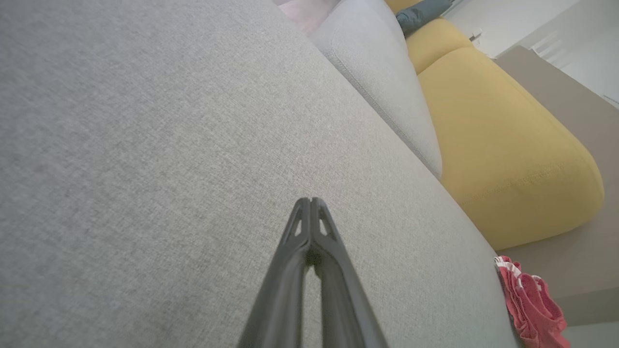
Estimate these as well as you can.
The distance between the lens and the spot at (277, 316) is 2.2 in.
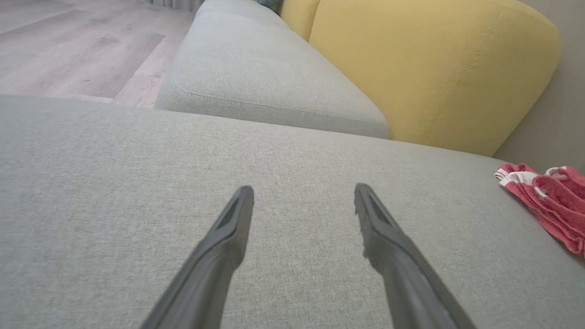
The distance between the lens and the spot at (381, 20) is 32.3 in.
